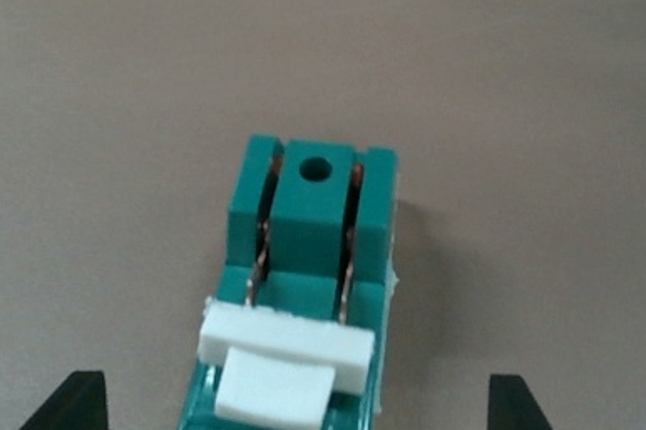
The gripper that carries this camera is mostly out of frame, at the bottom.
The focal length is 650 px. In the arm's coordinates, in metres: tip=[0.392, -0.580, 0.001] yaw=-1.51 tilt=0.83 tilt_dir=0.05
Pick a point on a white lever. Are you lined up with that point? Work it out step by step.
White lever: pixel (280, 362)
Where the gripper would land if it went straight down: (297, 411)
Gap right in the picture ~ -0.002 m
Gap up in the picture ~ -0.003 m
Picture right, in the arm's axes = (cos(yaw), sin(yaw)) = (cos(-1.51), sin(-1.51)) = (0.061, -0.998)
Picture up, in the arm's axes = (-sin(yaw), cos(yaw)) = (0.998, 0.061)
Move = gap right * picture right + gap up * picture up = -0.002 * (0.061, -0.998) + (-0.003) * (0.998, 0.061) = (-0.003, 0.002) m
New position = tip + move = (0.392, -0.580) + (-0.003, 0.002) = (0.389, -0.578) m
Length of the move = sqrt((-0.003)**2 + 0.002**2) = 0.004 m
Lined up (within 0.02 m)? 0.004 < 0.02, so yes
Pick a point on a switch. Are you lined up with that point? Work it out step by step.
Switch: pixel (302, 228)
Where the gripper would land if it went straight down: (297, 411)
Gap right in the picture ~ 0.002 m
Gap up in the picture ~ 0.032 m
Picture right, in the arm's axes = (cos(yaw), sin(yaw)) = (cos(-1.51), sin(-1.51)) = (0.061, -0.998)
Picture up, in the arm's axes = (-sin(yaw), cos(yaw)) = (0.998, 0.061)
Move = gap right * picture right + gap up * picture up = 0.002 * (0.061, -0.998) + 0.032 * (0.998, 0.061) = (0.032, 0.000) m
New position = tip + move = (0.392, -0.580) + (0.032, 0.000) = (0.424, -0.580) m
Length of the move = sqrt(0.032**2 + 0.000**2) = 0.032 m
Lined up (within 0.02 m)? 0.032 >= 0.02, so no
